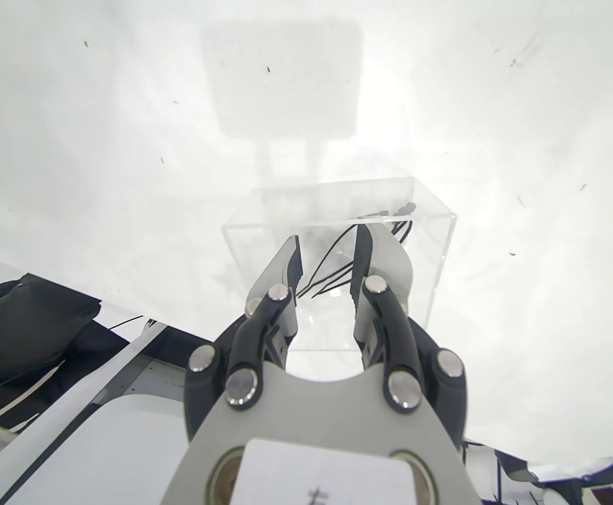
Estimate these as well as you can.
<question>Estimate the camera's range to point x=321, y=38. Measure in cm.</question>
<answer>8.4 cm</answer>
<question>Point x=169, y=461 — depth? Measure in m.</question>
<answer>0.207 m</answer>
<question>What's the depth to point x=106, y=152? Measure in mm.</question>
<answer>112 mm</answer>
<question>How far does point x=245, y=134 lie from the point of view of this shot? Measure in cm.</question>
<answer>10.3 cm</answer>
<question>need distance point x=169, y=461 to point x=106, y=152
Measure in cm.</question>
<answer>28.3 cm</answer>
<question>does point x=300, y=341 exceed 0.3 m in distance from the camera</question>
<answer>no</answer>
